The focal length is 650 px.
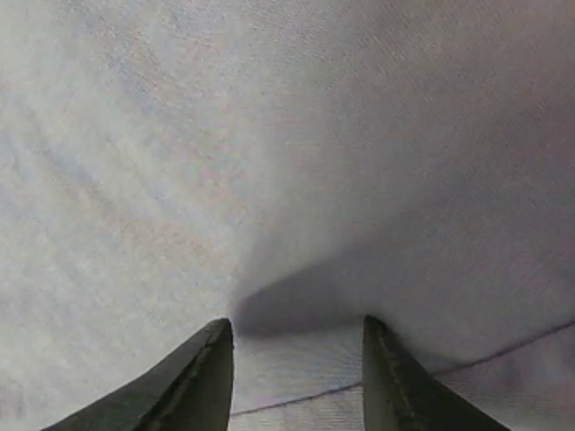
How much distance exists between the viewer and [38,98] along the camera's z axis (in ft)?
0.496

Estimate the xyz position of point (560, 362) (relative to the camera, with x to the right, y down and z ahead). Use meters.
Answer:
(0.059, 0.032, 0.135)

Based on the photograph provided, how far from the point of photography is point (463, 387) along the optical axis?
14.5 centimetres

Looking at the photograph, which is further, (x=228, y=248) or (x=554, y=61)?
(x=228, y=248)

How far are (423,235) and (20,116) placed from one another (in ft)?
0.315

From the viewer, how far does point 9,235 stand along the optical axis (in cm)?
16.9

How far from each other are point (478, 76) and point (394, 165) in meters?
0.024

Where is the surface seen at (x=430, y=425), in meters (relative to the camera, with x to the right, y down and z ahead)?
(0.019, 0.028, 0.085)

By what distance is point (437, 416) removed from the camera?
3.45 inches

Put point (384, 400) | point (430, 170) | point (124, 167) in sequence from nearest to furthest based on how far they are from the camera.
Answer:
point (384, 400), point (430, 170), point (124, 167)

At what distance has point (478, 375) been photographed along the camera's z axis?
0.143 metres

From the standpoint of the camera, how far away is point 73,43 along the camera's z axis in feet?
0.471

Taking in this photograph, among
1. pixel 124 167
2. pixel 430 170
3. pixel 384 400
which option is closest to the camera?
pixel 384 400

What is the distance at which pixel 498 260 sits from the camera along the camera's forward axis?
132 millimetres

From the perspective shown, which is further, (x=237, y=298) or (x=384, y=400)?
(x=237, y=298)

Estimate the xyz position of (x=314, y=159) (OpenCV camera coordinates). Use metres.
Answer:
(0.006, -0.012, 0.137)

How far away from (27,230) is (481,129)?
4.44 inches

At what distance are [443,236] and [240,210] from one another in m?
0.045

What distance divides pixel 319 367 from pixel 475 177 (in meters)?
0.060

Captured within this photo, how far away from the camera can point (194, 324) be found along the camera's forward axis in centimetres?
16.2

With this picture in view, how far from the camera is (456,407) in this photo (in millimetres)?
92
